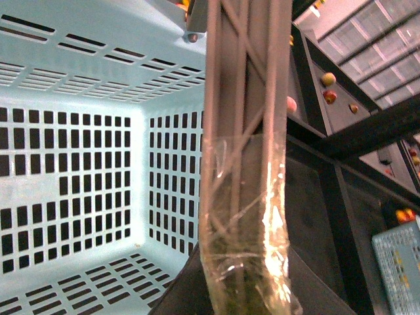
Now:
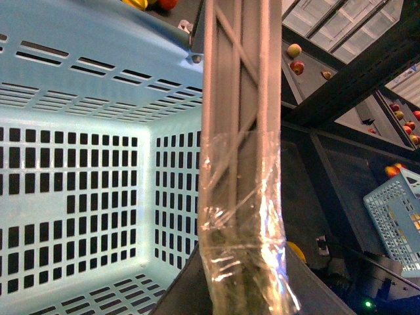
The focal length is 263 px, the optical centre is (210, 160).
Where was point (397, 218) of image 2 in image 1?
[403, 264]
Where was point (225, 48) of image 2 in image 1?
moved
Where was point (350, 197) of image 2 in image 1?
[360, 234]
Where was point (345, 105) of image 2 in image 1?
[374, 144]
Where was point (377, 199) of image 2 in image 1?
[386, 241]
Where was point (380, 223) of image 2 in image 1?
[385, 266]
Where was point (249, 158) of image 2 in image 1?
moved
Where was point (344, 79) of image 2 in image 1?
[381, 121]
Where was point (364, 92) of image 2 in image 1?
[396, 136]
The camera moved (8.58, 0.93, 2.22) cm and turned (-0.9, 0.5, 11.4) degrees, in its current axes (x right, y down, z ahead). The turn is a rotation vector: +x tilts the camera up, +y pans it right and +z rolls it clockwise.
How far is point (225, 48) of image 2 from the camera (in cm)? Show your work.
In image 1: it moved, so can't triangulate
Estimated depth ≈ 7.3 cm
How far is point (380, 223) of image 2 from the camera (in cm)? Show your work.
In image 1: (385, 266)
Lens distortion: small
With the camera's turn undone = (385, 266) rotated by (0.9, -0.5, -11.4) degrees = (398, 225)
Parallax in x = 398 − 380 = 18 px
Pixels from centre = 398 − 210 = 188 px
Depth = (focal length × move right − pixels from centre × move ahead) / parallax = (263 × 8.58 − 188 × 2.22) / 18 = (2256.54 − 417.36) / 18 = 1839.18 / 18 = 102.2 cm
